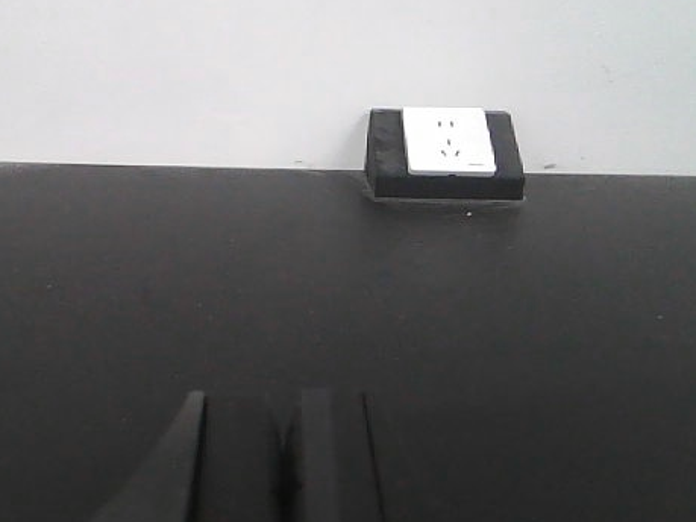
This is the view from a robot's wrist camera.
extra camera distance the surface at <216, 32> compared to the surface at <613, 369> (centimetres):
26
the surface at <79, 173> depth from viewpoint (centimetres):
76
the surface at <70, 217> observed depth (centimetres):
65
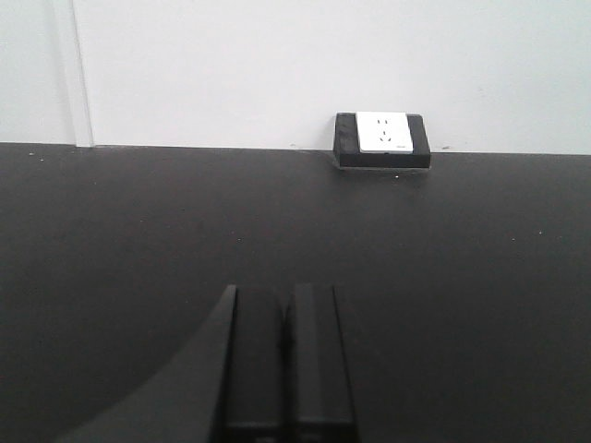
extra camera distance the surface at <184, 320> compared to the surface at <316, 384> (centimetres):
30
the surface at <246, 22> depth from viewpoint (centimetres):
72
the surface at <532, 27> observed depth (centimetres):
73
